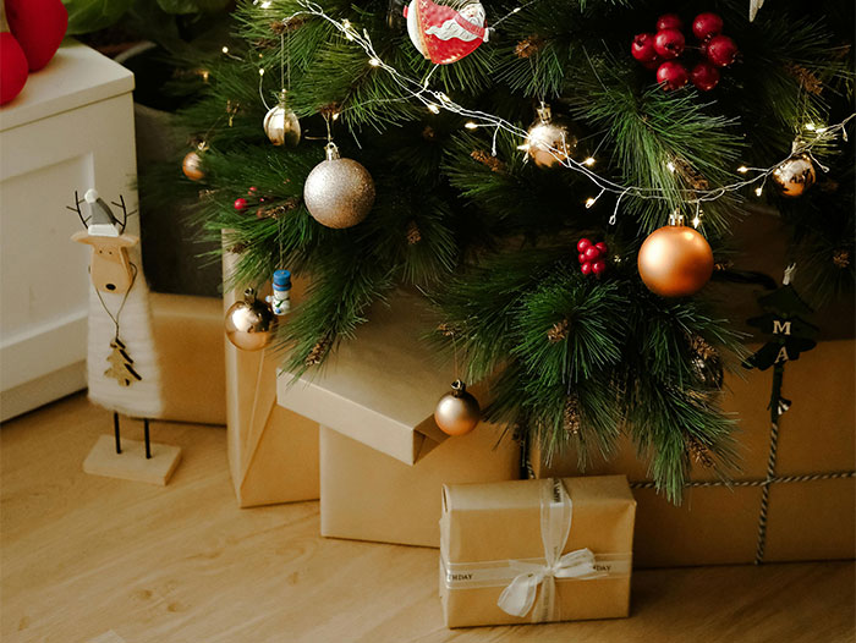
Input: Ignore everything else; how wide is the silver glitter ornament located at x=339, y=191?
Output: 0.2 feet
Input: Estimate how far from the lens the wooden reindeer figurine is.
Output: 5.6 feet
Input: Figure out the length of the wooden reindeer figurine.
Output: 1.0 feet
